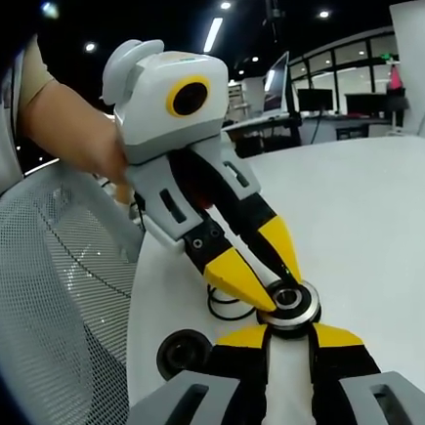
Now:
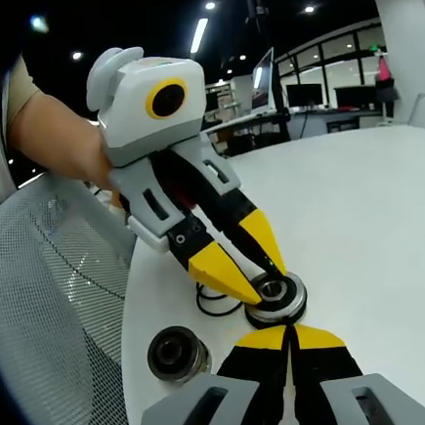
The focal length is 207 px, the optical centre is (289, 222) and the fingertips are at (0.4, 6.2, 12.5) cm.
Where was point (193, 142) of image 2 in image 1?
[214, 142]
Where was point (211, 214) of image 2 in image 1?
[229, 218]
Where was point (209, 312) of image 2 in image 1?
[220, 316]
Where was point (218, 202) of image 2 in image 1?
[237, 207]
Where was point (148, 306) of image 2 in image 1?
[156, 306]
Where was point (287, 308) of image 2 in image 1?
[301, 317]
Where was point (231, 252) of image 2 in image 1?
[247, 258]
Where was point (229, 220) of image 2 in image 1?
[247, 225]
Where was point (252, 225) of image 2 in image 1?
[271, 232]
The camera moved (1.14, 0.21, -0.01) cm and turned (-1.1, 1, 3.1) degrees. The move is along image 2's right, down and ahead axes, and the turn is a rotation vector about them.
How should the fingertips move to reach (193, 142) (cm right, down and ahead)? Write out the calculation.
In image 1: (214, 142)
Lens distortion: too large to triangulate
Depth ≈ 13.6 cm
Right of the camera ≈ -7.3 cm
Down from the camera ≈ -6.1 cm
Offset = (right, down, depth) - fingertips = (-7.3, -6.1, 13.6) - (0.4, 6.2, 12.5) = (-7.7, -12.3, 1.1) cm
Between the fingers? no
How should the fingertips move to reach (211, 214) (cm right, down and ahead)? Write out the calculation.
In image 1: (229, 218)
Lens distortion: too large to triangulate
Depth ≈ 14.3 cm
Right of the camera ≈ -5.7 cm
Down from the camera ≈ -0.6 cm
Offset = (right, down, depth) - fingertips = (-5.7, -0.6, 14.3) - (0.4, 6.2, 12.5) = (-6.1, -6.8, 1.8) cm
Between the fingers? no
